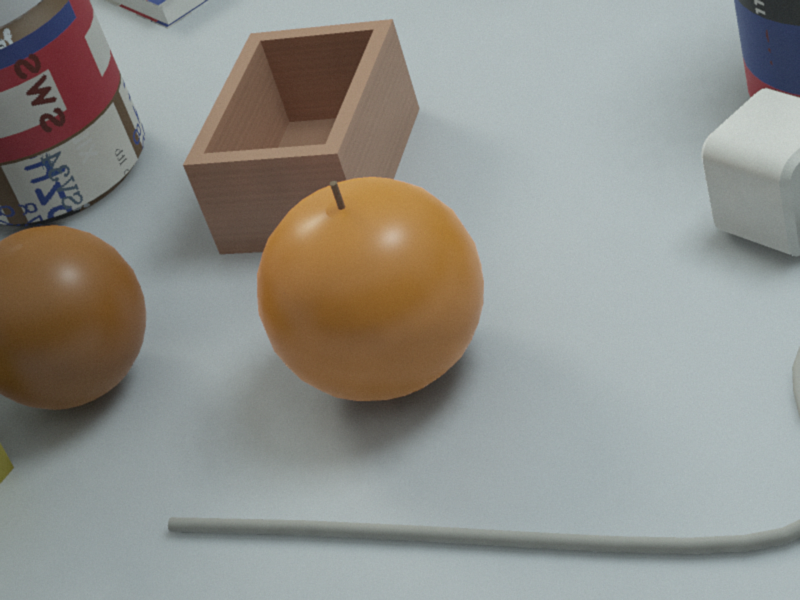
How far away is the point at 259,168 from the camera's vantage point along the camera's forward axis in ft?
2.164

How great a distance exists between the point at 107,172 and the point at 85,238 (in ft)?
0.400

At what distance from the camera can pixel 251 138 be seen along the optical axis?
71.3cm

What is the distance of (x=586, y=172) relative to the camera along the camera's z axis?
674mm

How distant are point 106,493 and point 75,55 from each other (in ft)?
0.657

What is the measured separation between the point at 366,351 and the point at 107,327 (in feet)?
0.340

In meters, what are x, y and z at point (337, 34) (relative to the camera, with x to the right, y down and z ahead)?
(-0.026, -0.109, 0.714)

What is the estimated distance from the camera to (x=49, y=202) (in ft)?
2.400

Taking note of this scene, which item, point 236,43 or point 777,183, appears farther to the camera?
point 236,43

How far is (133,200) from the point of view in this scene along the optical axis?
2.432 feet

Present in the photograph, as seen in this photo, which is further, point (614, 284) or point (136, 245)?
point (136, 245)

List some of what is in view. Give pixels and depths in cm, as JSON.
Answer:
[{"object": "ball", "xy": [66, 317], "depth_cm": 60.2}]

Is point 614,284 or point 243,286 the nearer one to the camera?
point 614,284

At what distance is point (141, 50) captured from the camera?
2.757 feet

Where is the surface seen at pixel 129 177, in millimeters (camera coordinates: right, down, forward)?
(-117, -53, 756)

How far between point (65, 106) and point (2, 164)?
1.42 inches

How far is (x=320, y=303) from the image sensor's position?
22.02 inches

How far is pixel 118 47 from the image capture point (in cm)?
84.9
